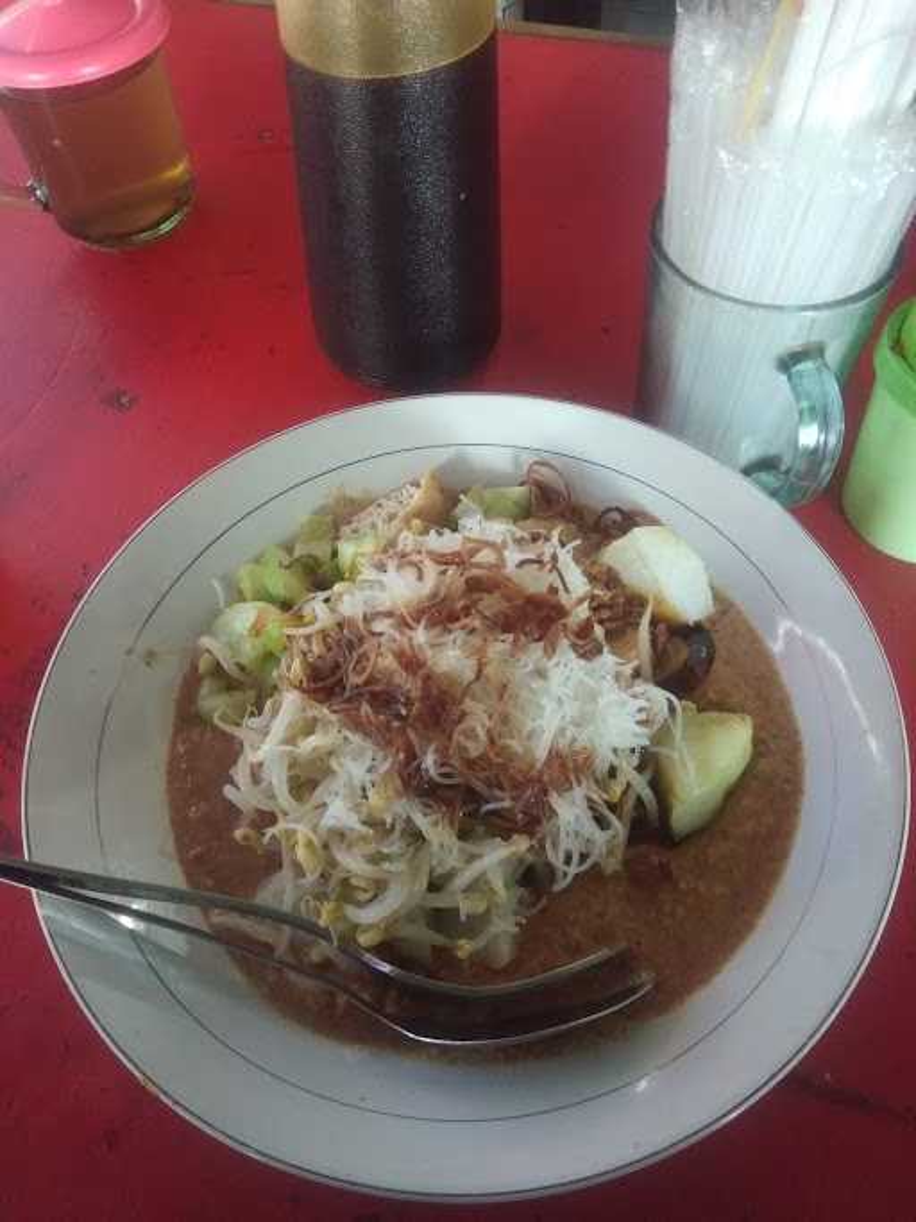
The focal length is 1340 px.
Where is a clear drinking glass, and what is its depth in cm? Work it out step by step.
Location: (752, 376)
Endpoints: (648, 319), (841, 423)
Apparent size = sqrt((841 - 648)^2 + (423 - 319)^2) = 219 px
Real size ≈ 7.7 cm
Distance from the camera = focal length * real size / apparent size = 1340 * 7.7 / 219 = 47.1 cm
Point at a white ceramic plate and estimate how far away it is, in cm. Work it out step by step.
Location: (432, 1097)
Endpoints: (24, 818), (904, 825)
Apparent size = sqrt((904 - 24)^2 + (825 - 818)^2) = 880 px
Real size ≈ 25.3 cm
Distance from the camera = focal length * real size / apparent size = 1340 * 25.3 / 880 = 38.5 cm
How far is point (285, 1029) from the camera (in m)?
0.379
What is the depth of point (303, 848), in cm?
40.9
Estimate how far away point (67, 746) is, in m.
0.412
